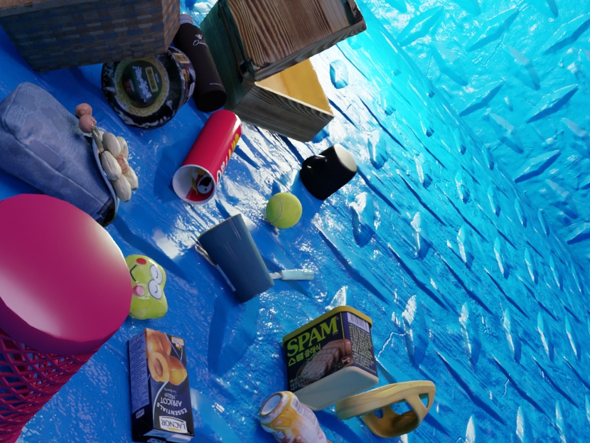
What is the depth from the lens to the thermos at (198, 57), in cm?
125.7
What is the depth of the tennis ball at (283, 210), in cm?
117.7
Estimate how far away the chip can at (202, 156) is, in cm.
109.8
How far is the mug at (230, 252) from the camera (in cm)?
99.1
